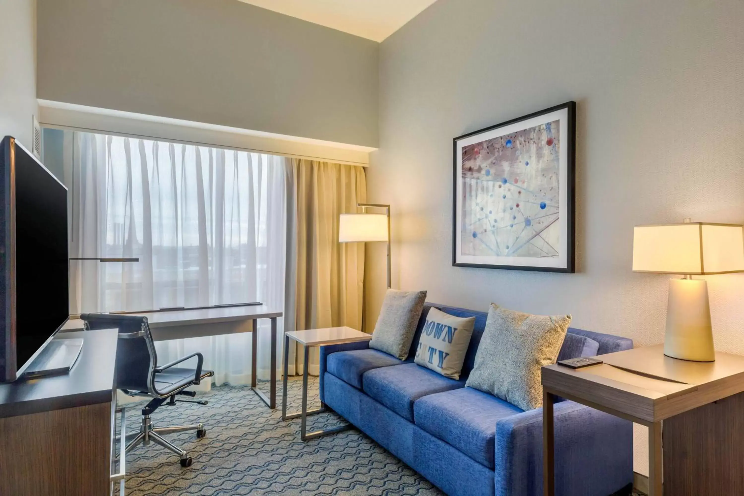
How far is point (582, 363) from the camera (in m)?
1.729
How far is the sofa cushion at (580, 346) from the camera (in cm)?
215.8
